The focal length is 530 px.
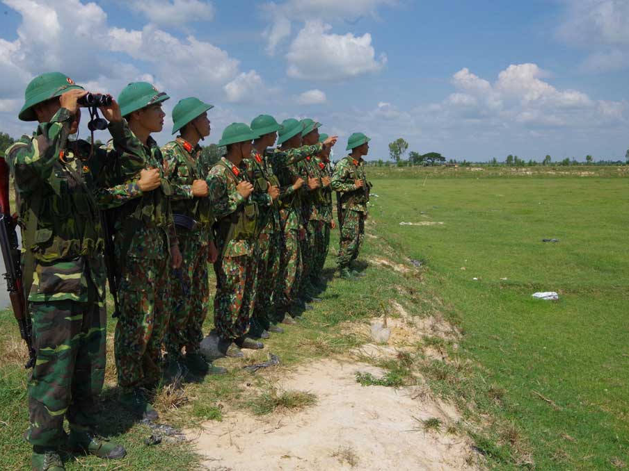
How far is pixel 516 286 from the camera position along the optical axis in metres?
10.4

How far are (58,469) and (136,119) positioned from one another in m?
2.23

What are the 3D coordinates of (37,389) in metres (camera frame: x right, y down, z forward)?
(-1.49, 0.83, 2.81)

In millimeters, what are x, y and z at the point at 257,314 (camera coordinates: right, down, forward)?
(-622, 865, 5757)

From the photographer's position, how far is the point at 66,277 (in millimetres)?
2819

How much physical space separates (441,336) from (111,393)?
4423 millimetres

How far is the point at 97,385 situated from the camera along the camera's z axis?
309cm

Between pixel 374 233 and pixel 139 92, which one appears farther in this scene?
pixel 374 233

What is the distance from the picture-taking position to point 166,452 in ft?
10.6

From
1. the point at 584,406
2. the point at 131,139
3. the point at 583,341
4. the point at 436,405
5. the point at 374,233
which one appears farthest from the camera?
the point at 374,233

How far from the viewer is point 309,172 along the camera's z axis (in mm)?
7242

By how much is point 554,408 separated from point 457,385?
51.2 inches

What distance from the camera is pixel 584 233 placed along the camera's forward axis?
55.4 ft

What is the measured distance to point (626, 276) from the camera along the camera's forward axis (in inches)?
435

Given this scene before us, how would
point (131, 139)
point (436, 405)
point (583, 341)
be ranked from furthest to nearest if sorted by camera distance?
point (583, 341), point (436, 405), point (131, 139)

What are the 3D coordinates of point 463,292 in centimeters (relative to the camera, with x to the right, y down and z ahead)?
(281, 108, 996)

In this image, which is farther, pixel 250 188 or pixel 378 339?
pixel 378 339

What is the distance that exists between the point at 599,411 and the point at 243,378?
384 centimetres

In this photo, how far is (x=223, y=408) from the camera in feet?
13.0

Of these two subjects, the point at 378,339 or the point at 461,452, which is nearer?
the point at 461,452

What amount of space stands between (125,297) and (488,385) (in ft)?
12.8

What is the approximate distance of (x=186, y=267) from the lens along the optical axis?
4105 mm

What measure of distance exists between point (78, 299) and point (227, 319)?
82.7 inches
